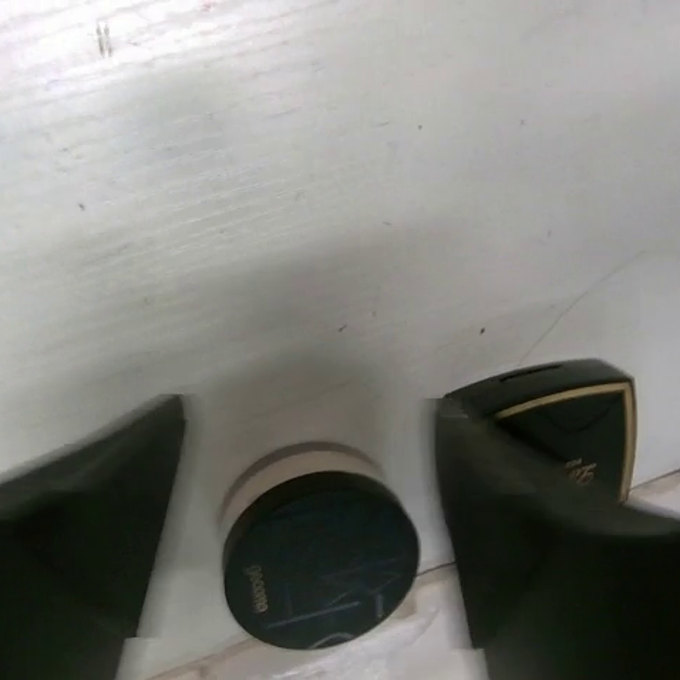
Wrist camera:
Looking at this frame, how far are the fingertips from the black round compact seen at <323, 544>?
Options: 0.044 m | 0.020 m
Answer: 0.044 m
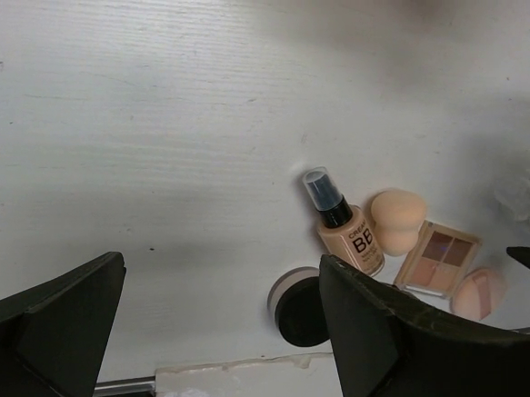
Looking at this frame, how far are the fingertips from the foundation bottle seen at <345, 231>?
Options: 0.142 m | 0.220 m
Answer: 0.142 m
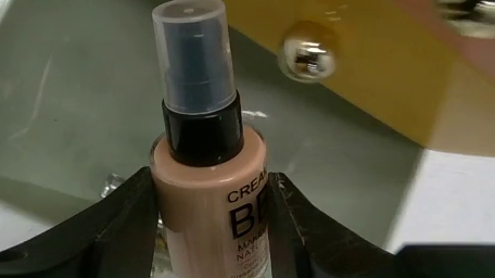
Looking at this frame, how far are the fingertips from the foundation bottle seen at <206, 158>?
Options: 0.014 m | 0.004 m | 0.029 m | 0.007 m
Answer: 0.029 m
